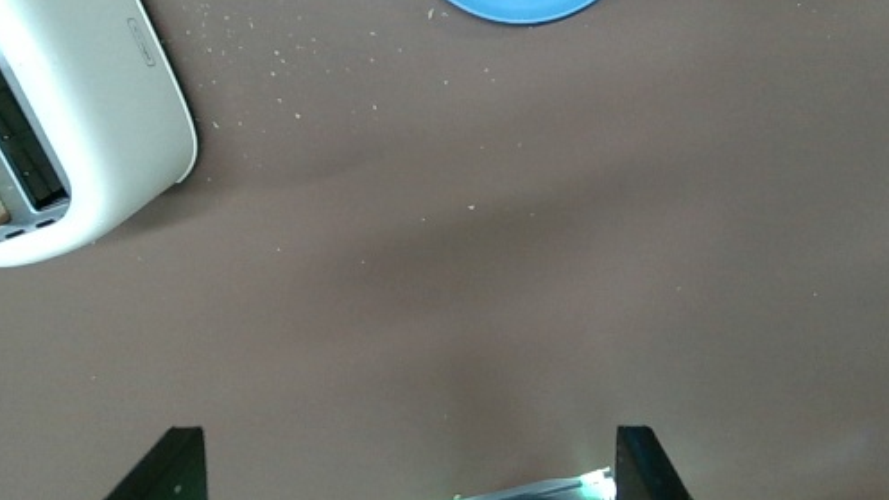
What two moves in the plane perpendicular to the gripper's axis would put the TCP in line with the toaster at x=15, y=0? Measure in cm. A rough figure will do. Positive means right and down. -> [-25, -14]
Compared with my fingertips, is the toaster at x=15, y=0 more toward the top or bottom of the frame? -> top
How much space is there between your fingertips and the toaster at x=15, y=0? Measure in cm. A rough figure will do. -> 38
